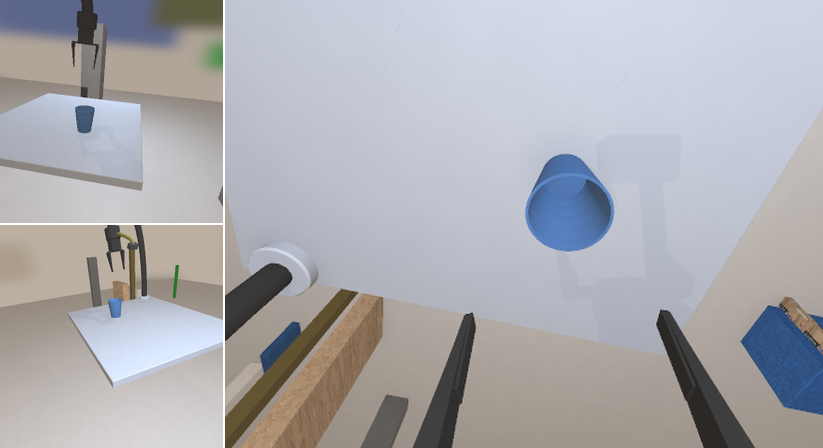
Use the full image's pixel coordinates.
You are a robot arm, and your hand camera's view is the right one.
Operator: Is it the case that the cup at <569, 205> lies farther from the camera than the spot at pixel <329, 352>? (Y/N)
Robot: N.
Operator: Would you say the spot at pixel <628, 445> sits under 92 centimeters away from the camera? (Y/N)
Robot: N.
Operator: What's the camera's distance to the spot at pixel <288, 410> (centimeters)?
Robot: 108.5 centimeters.
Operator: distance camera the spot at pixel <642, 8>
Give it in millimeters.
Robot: 286 millimeters.
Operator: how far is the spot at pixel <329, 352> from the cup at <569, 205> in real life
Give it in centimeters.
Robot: 132.0 centimeters.
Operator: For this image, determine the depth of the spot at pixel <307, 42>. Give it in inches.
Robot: 12.9 inches.
